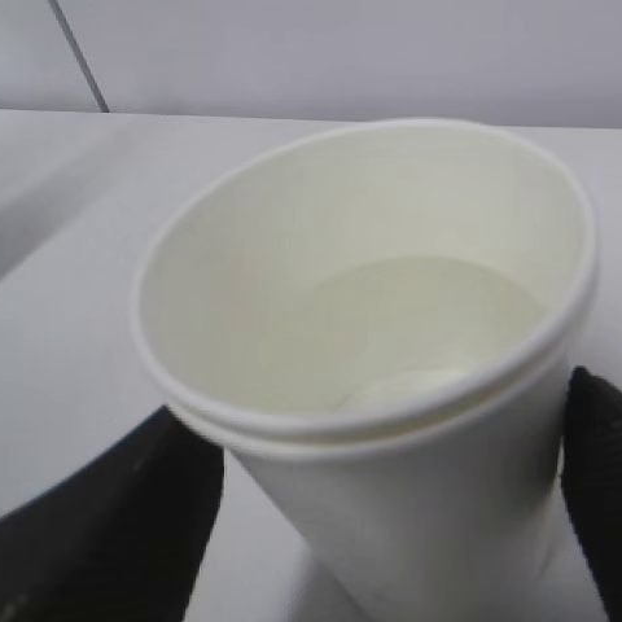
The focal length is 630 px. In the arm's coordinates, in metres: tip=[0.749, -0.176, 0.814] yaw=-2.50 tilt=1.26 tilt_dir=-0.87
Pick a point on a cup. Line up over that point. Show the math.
Cup: pixel (372, 376)
Going straight down, the gripper lands at: (424, 543)
Error right in the picture ≈ -0.008 m
Error up in the picture ≈ 0.032 m
Picture right, in the arm's axes = (cos(yaw), sin(yaw)) = (cos(-2.50), sin(-2.50)) = (-0.801, -0.598)
Picture up, in the arm's axes = (-sin(yaw), cos(yaw)) = (0.598, -0.801)
Move = error right * picture right + error up * picture up = -0.008 * (-0.801, -0.598) + 0.032 * (0.598, -0.801) = (0.026, -0.021) m
New position = tip + move = (0.749, -0.176) + (0.026, -0.021) = (0.775, -0.197) m
Distance to move = sqrt(0.026^2 + (-0.021)^2) = 0.033 m
Lined up before moving (within 0.02 m)? 0.033 >= 0.02, so no
